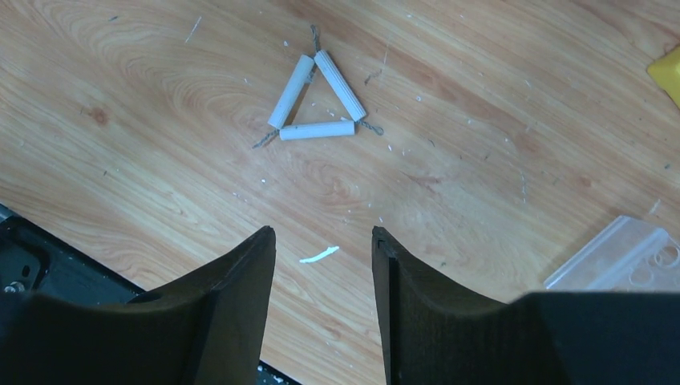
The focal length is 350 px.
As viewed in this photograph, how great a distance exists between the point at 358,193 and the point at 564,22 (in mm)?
180

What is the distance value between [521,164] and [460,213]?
0.055 meters

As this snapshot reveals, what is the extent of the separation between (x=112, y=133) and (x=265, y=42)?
0.145m

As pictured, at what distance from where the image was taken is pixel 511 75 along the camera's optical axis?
0.237 meters

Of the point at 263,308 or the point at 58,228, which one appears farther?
the point at 58,228

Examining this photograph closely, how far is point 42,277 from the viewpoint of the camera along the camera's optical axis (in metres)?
0.300

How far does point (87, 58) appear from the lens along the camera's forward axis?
0.267 meters

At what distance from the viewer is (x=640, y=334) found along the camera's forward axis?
3.2 centimetres

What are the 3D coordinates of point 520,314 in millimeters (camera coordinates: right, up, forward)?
(19, -13, 36)

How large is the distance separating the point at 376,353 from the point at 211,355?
0.240 metres

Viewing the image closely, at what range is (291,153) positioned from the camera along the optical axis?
263mm

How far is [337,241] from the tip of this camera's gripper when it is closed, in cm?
12.3

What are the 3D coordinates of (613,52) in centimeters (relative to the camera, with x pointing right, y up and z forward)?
(18.5, 9.2, 22.8)

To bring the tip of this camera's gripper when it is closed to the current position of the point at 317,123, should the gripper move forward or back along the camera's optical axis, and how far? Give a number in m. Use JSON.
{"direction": "forward", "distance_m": 0.100}

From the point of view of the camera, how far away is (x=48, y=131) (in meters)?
0.281

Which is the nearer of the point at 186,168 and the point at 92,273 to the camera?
the point at 186,168

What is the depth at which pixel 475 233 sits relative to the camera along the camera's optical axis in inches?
10.16

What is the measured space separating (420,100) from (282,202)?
0.420 feet

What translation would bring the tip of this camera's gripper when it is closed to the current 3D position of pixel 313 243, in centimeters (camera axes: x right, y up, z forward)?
(-1.3, -2.2, 12.4)

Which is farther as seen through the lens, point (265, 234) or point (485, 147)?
point (485, 147)

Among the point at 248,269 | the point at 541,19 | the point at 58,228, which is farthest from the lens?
the point at 58,228

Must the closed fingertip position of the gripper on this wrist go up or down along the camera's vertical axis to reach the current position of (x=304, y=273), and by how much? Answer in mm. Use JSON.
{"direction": "down", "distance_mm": 47}

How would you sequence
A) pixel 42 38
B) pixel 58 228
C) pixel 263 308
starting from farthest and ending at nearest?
1. pixel 58 228
2. pixel 42 38
3. pixel 263 308

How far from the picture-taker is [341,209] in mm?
266

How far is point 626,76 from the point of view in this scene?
0.753 feet

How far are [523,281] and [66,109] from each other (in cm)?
38.4

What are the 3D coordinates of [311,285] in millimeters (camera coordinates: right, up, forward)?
(-20, -76, 279)
